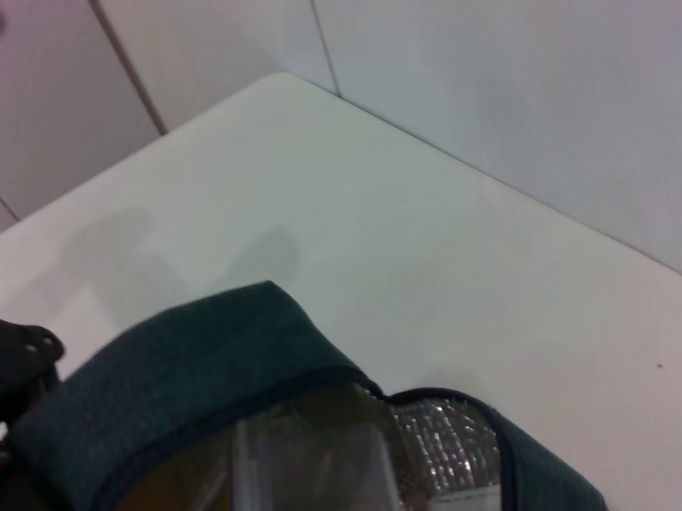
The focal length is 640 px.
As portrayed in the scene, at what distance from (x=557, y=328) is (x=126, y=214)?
0.431 m

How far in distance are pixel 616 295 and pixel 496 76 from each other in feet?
0.562

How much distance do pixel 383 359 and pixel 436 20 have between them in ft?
0.794

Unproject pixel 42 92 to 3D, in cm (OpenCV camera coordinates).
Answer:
(-55.9, -30.2, 119.0)

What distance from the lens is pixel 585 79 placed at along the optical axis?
14.79 inches

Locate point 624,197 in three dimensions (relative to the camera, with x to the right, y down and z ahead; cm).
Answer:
(18.0, -3.9, 42.3)

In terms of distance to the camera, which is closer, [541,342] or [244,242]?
[541,342]

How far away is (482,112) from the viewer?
484mm

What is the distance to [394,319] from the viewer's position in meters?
0.483

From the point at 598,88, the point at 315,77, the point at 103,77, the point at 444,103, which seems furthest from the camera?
the point at 103,77

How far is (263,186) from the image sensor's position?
2.079ft

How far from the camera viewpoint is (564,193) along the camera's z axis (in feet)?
1.553

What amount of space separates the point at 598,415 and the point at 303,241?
10.99 inches

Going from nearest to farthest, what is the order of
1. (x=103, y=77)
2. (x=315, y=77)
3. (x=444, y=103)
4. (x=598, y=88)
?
(x=598, y=88), (x=444, y=103), (x=315, y=77), (x=103, y=77)

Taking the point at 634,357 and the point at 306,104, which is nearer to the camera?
the point at 634,357

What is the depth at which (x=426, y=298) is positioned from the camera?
490mm

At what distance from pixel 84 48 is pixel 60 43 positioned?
0.043 meters

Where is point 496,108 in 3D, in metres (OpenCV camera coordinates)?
(0.106, -0.107, 0.465)

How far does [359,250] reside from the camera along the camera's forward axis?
1.778ft

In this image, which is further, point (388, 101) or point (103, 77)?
point (103, 77)

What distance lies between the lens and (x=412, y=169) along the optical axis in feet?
1.961

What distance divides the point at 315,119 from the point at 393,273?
9.84 inches

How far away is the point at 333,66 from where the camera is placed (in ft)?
2.129
